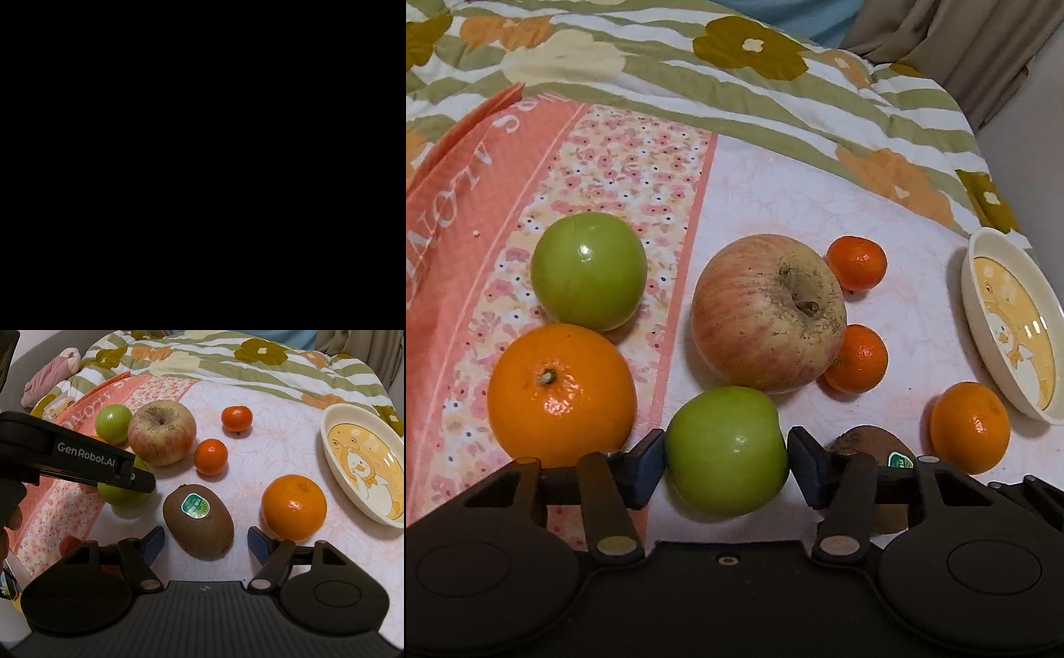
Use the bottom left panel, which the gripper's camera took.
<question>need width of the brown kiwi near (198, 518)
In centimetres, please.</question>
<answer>About 4.7 cm.</answer>
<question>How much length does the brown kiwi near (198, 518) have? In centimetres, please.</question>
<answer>About 6.7 cm.</answer>
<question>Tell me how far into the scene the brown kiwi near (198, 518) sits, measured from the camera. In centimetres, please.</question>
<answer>About 13.8 cm.</answer>
